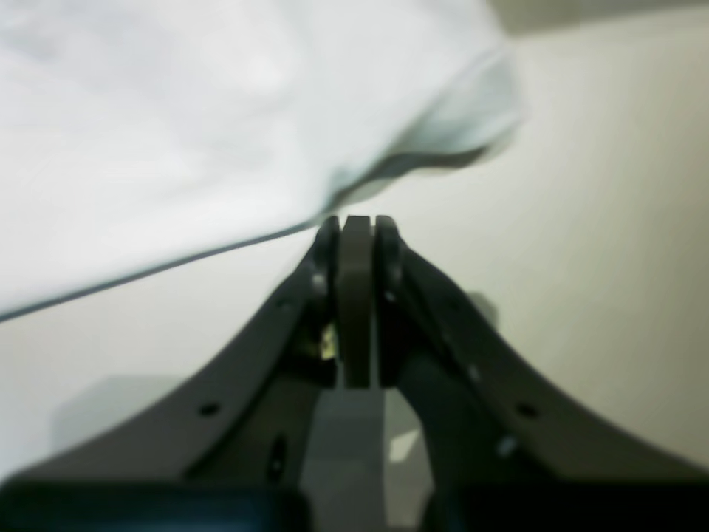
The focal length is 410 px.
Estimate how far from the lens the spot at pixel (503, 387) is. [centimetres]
6.1
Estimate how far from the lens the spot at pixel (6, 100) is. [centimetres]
11.7
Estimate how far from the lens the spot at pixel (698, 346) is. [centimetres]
11.8
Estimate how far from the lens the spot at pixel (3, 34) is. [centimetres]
11.5
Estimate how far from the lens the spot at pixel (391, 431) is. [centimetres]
12.0
